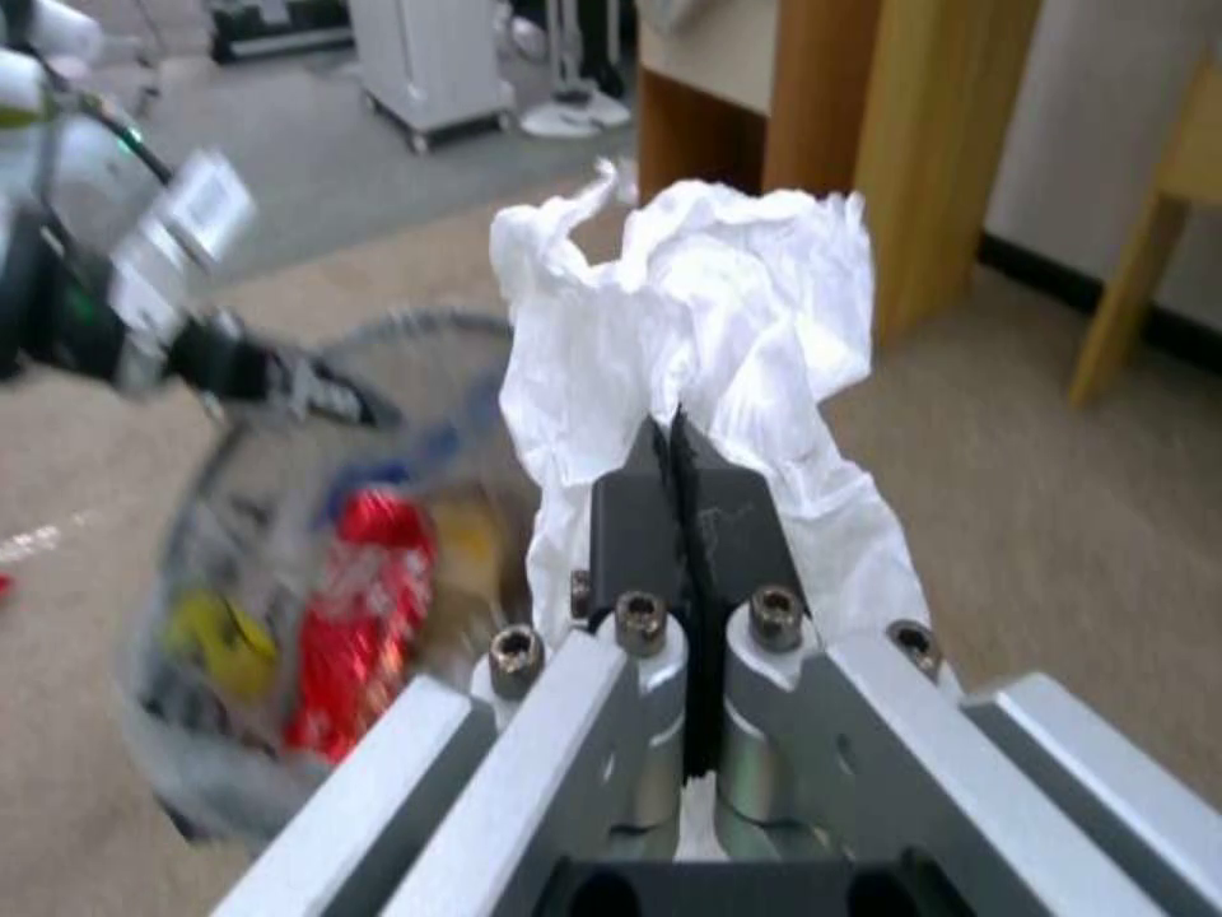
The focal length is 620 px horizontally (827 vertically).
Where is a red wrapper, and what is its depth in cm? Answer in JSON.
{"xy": [363, 622], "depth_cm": 36.3}
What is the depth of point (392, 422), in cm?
40.0
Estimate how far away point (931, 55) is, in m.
0.906
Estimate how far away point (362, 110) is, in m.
2.222
